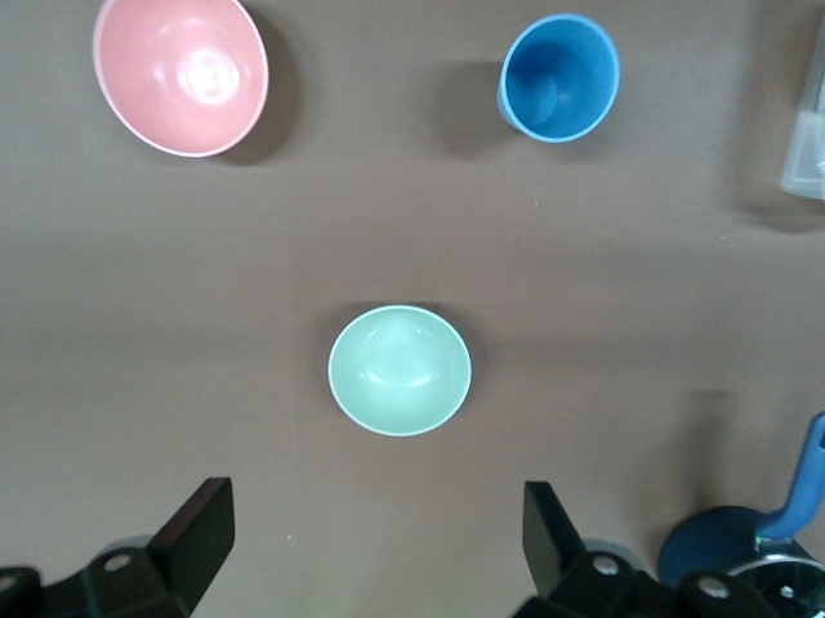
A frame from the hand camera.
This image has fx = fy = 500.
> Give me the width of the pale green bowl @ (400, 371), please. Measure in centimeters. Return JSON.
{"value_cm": 14.0}
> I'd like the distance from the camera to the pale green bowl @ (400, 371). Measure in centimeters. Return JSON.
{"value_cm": 52.1}
